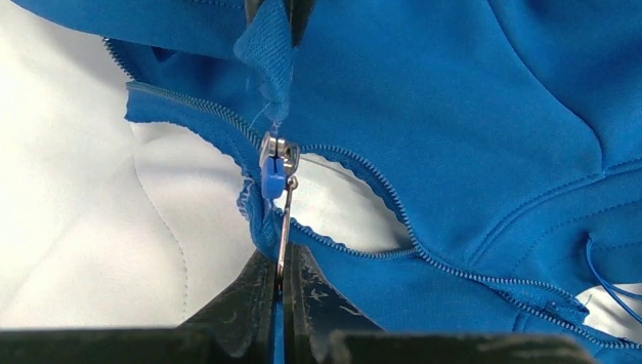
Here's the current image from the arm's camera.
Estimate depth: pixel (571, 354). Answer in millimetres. 33
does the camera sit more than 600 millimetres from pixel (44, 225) No
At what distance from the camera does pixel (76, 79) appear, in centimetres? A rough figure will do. 28
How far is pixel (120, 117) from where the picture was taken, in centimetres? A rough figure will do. 28
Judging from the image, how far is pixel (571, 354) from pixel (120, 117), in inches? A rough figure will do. 12
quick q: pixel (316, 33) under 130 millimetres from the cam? No
